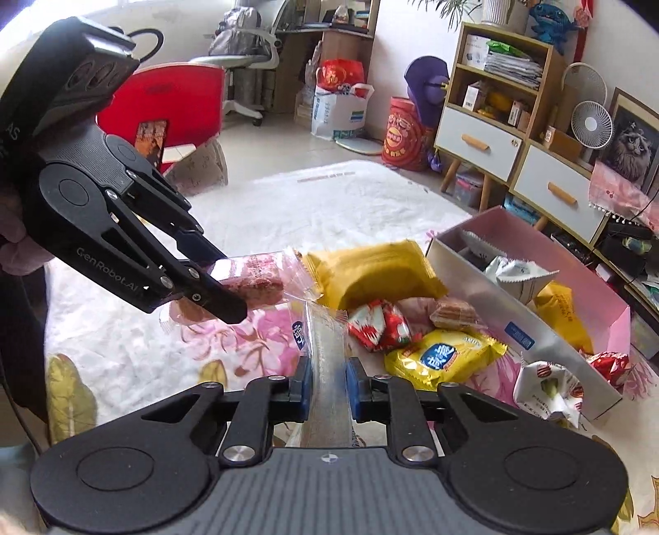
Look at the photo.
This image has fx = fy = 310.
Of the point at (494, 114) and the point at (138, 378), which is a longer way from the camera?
The point at (494, 114).
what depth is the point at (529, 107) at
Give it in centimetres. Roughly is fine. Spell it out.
Eighty-nine centimetres.
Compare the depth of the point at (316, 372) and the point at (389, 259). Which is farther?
The point at (389, 259).
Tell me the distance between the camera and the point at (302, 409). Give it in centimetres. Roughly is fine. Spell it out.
Nine centimetres.
